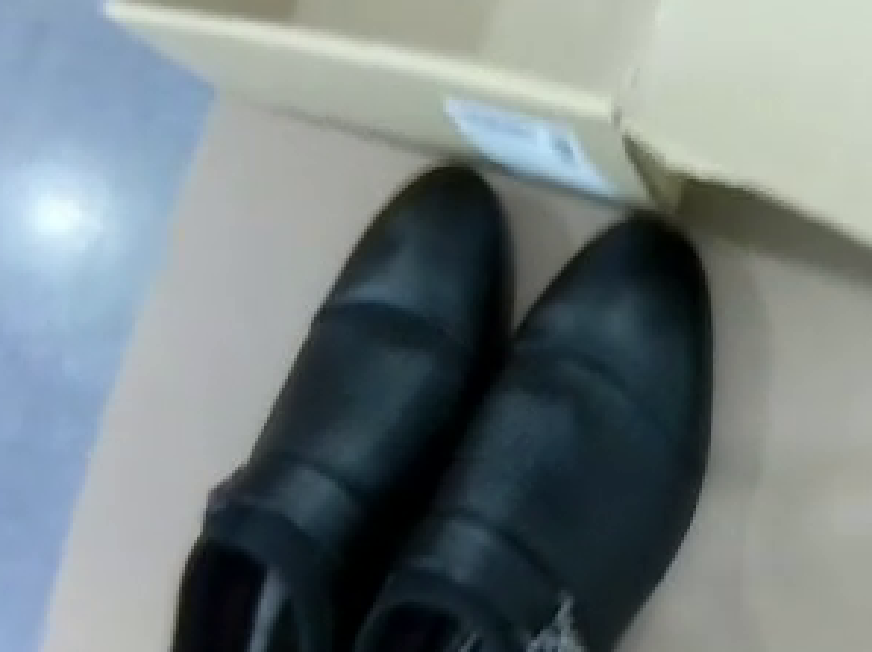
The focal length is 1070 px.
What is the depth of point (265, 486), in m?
0.371
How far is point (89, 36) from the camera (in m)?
1.674
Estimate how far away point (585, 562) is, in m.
0.370
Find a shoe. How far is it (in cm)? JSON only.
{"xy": [550, 535], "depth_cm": 36.5}
